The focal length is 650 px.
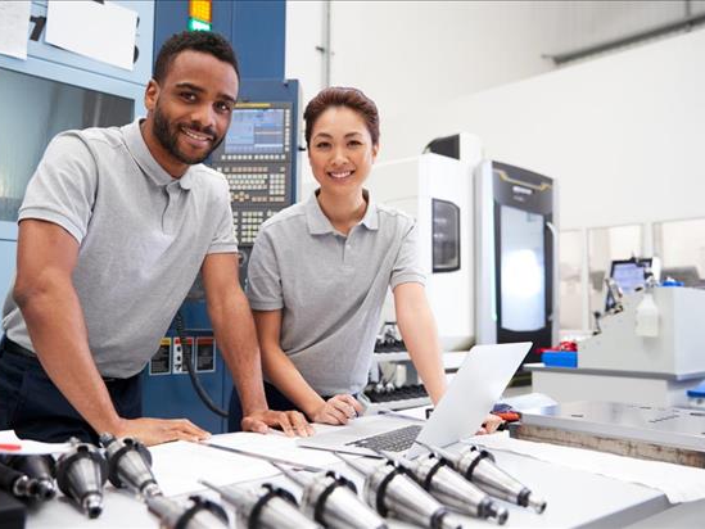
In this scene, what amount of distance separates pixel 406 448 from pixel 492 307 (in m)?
2.14

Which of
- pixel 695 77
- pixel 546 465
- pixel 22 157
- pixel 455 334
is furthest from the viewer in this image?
pixel 695 77

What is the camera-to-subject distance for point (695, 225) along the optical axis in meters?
4.65

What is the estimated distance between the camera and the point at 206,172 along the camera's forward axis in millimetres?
1552

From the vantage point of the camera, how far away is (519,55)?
690 cm

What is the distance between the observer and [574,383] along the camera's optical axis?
2646 millimetres

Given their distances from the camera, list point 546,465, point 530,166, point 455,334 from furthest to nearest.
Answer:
point 530,166, point 455,334, point 546,465

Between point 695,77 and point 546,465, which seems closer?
point 546,465

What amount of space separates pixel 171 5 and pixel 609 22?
18.4 feet

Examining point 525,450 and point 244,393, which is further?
point 244,393

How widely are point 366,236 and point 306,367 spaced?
1.18ft

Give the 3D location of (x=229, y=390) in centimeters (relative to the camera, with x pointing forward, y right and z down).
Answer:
(210, -40, 41)

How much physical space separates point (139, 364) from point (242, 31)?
1.29 meters

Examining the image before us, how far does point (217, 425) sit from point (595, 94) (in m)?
4.37

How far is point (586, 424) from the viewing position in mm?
1138

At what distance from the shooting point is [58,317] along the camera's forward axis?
1160 millimetres

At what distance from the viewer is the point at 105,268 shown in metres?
1.34

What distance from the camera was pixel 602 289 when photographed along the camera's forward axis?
16.6 ft

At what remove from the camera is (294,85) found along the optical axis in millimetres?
2147

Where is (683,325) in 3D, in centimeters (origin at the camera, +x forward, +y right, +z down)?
(240, 121, 22)

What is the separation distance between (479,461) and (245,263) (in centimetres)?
138

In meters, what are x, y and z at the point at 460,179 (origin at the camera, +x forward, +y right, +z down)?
(3.16, 0.52, -0.41)

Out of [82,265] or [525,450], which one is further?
[82,265]
